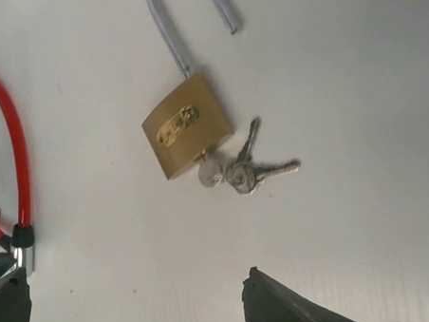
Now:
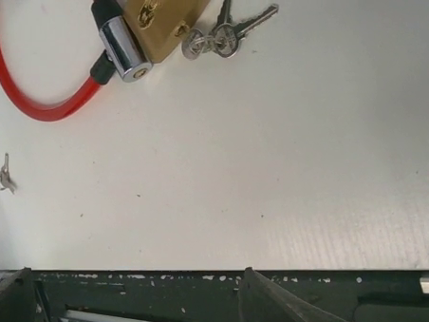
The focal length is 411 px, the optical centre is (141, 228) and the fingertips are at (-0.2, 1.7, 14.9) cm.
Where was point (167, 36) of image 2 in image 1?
[189, 160]
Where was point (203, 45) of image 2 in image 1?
[221, 178]
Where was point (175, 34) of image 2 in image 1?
[194, 159]
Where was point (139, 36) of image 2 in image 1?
[158, 150]
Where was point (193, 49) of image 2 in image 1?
[212, 180]
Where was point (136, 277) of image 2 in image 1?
out of view
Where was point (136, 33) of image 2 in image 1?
[155, 147]
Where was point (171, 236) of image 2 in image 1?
out of view
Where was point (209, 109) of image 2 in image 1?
[218, 235]
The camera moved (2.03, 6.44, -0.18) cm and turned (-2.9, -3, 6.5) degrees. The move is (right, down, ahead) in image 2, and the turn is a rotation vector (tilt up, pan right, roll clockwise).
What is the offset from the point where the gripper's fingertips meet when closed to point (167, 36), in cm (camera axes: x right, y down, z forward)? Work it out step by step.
Same point in image 1: (189, 160)
Lens distortion: small
With the camera's turn undone = (189, 160) rotated by (2.9, 3, -6.5) degrees = (202, 132)
Shift in y = 132 - 36 = 96 px
Pixels from centre = 132 - 228 = -96 px
Depth = (focal length × move down - pixels from centre × move ahead) / shift = (411 × 6.44 - (-96) × (-0.18)) / 96 = (2646.84 - 17.28) / 96 = 2629.56 / 96 = 27.4 cm
Right of the camera = (x - centre x) × depth / focal length = (167 - 141) × 27.4 / 411 = 1.7 cm
Down from the camera = (y - centre y) × depth / focal length = (36 - 228) × 27.4 / 411 = -12.8 cm
From the fingertips = (right, down, depth) - fingertips = (1.7, -12.8, 27.4) - (-0.2, 1.7, 14.9) = (1.9, -14.5, 12.5) cm
Between the fingers? no
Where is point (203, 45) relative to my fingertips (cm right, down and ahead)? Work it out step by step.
Same point in image 1: (221, 178)
Lens distortion: small
With the camera's turn undone = (221, 178) rotated by (2.9, 3, -6.5) degrees = (237, 146)
Shift in y = 146 - 45 = 101 px
Pixels from centre = 146 - 228 = -82 px
Depth = (focal length × move down - pixels from centre × move ahead) / shift = (411 × 6.44 - (-82) × (-0.18)) / 101 = (2646.84 - 14.76) / 101 = 2632.08 / 101 = 26.1 cm
Right of the camera = (x - centre x) × depth / focal length = (203 - 141) × 26.1 / 411 = 3.9 cm
Down from the camera = (y - centre y) × depth / focal length = (45 - 228) × 26.1 / 411 = -11.6 cm
From the fingertips = (right, down, depth) - fingertips = (3.9, -11.6, 26.1) - (-0.2, 1.7, 14.9) = (4.1, -13.3, 11.2) cm
Between the fingers? no
